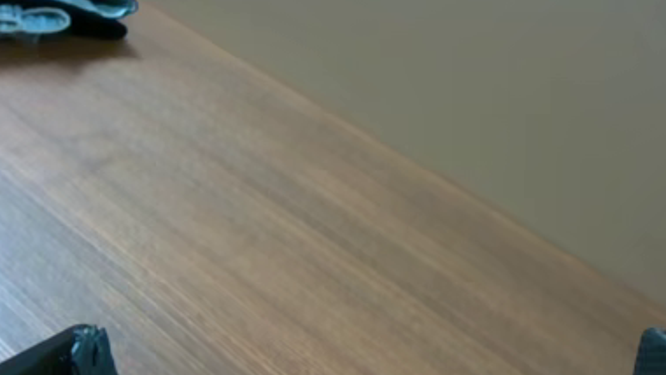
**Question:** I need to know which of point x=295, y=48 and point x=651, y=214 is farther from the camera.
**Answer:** point x=295, y=48

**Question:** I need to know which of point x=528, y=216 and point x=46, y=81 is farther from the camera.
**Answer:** point x=528, y=216

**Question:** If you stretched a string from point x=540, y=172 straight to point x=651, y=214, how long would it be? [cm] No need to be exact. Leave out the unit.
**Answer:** 11

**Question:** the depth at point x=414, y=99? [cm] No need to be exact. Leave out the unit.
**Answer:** 64

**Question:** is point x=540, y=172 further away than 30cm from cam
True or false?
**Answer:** true

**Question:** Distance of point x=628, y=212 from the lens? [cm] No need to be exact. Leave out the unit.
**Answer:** 56

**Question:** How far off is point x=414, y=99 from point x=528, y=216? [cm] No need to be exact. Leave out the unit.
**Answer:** 18

